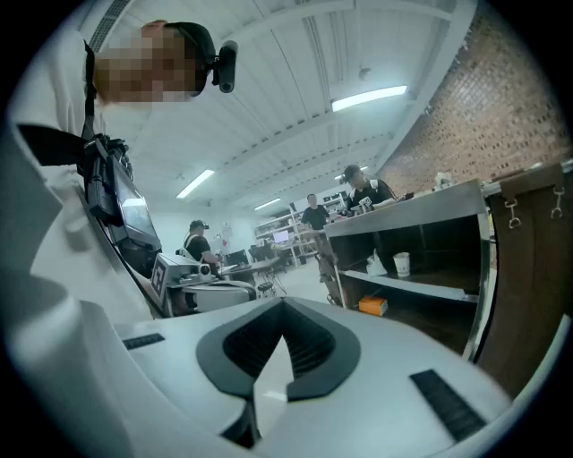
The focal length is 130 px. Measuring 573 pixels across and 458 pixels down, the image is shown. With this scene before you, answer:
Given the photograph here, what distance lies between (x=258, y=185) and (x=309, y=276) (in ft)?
9.19

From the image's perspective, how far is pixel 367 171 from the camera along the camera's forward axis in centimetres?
393.4

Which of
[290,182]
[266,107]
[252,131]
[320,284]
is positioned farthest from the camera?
[290,182]

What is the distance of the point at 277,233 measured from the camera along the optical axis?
14.117ft

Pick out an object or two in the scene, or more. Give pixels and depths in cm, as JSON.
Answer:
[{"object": "cup", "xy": [402, 264], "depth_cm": 42.4}]

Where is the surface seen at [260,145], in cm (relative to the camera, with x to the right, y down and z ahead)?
(-45.7, -149.3, 219.4)

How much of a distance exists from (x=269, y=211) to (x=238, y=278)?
2519 mm

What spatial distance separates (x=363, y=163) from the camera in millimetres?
3681

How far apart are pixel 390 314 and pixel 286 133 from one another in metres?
2.59

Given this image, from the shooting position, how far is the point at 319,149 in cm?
279.8

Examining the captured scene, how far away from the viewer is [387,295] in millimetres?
726

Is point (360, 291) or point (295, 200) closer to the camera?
point (360, 291)

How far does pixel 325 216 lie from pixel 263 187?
2.12m

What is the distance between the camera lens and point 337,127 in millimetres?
2109

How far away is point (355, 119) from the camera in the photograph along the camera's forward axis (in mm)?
1908

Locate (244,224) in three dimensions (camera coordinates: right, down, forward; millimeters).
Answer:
(-1348, -98, 4375)

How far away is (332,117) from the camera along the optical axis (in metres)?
1.72

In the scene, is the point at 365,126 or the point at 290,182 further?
the point at 290,182
